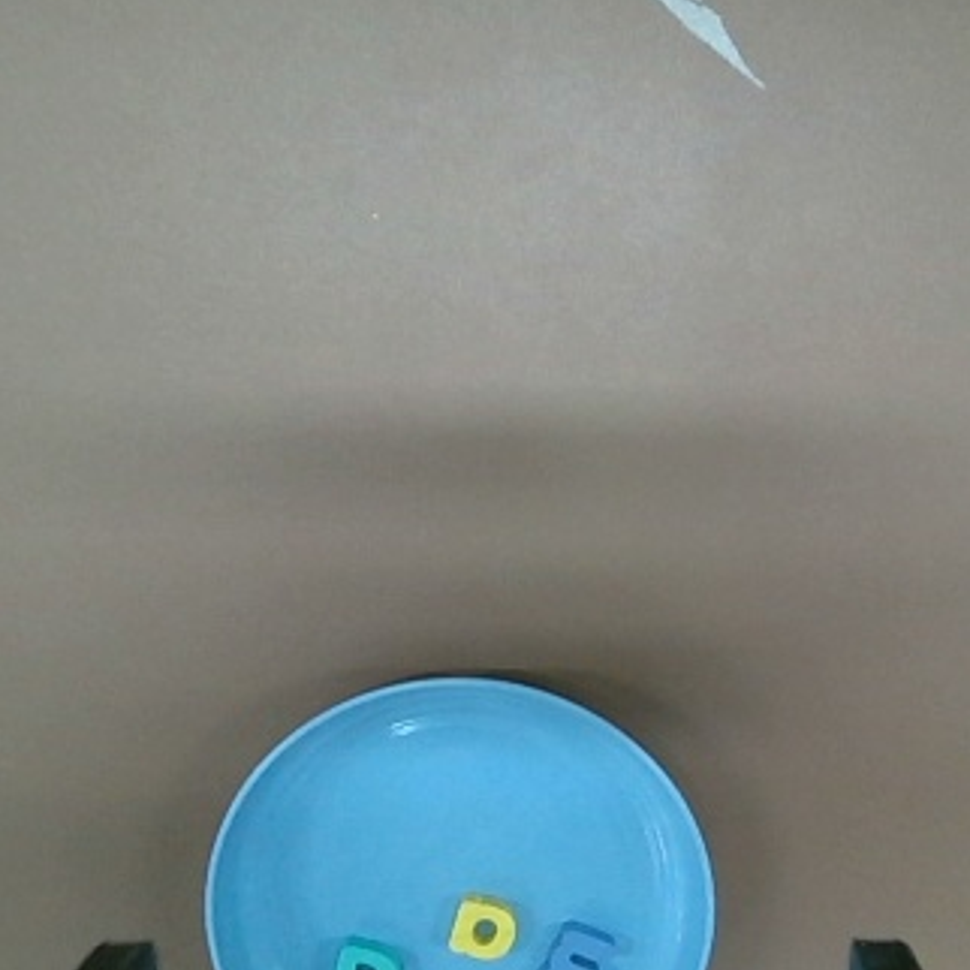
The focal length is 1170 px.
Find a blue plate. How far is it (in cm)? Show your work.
Location: (462, 887)
Opposite edges: (209, 908), (712, 908)
Size in pixels = 712 - 209 = 503 px
Actual size ~ 19.6 cm
Depth = focal length * actual size / size in pixels = 1170 * 19.6 / 503 = 45.6 cm
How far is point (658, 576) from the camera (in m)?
0.456
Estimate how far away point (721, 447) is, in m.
0.447
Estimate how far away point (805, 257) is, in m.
0.435
